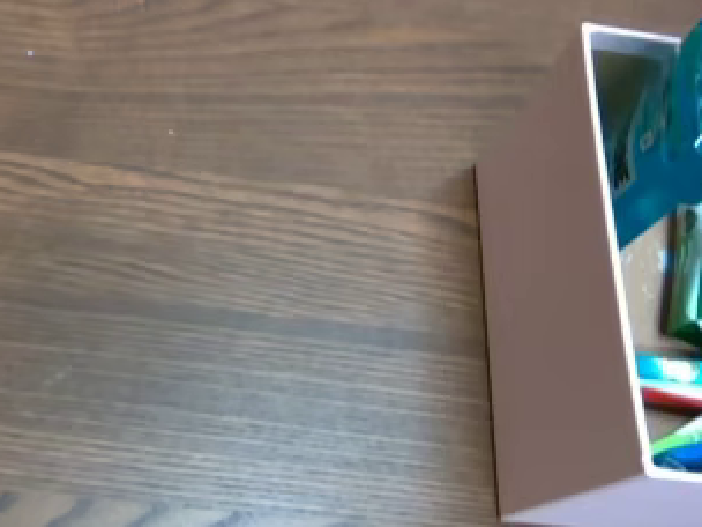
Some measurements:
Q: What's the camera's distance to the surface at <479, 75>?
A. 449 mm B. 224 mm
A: A
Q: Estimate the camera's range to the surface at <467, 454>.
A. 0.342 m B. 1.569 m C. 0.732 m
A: A
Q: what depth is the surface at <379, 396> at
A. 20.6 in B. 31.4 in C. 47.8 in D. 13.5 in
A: D
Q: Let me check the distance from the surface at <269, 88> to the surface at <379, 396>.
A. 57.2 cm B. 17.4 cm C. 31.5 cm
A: B
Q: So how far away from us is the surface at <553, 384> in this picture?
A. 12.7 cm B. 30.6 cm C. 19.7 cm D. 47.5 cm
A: B
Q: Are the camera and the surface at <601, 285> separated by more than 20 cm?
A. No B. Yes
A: B
